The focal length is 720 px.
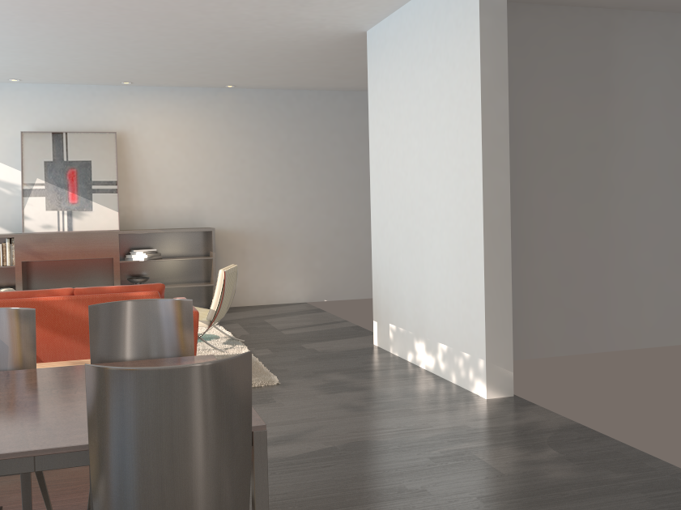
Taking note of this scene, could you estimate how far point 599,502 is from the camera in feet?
11.1

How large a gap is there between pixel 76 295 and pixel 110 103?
5.23 metres

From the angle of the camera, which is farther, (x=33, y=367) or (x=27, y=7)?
(x=27, y=7)

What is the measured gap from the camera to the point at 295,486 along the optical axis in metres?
3.63

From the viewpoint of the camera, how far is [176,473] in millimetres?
2002

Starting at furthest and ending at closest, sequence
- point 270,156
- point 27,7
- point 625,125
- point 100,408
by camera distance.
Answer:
1. point 270,156
2. point 625,125
3. point 27,7
4. point 100,408

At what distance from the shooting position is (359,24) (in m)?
6.84

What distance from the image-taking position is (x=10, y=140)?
9311mm

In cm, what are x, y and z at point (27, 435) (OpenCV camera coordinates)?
(-96, 55, 218)

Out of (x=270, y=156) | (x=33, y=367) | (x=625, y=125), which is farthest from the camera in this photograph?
(x=270, y=156)

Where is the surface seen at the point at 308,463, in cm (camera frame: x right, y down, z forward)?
(-18, 113, 395)

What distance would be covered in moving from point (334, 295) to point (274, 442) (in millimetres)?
6555

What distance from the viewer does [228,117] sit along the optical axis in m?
10.2

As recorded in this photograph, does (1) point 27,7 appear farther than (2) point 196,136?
No

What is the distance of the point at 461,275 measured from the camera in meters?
5.46

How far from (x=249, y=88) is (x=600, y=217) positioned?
5549 millimetres

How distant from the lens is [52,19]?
20.6ft

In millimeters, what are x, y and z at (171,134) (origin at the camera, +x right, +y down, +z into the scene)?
(-2374, -1687, 9949)

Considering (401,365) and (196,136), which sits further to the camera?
(196,136)

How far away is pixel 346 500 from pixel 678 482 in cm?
164

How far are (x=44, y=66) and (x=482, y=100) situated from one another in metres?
5.67

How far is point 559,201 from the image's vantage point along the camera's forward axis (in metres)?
6.51

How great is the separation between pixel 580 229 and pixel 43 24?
5268 millimetres
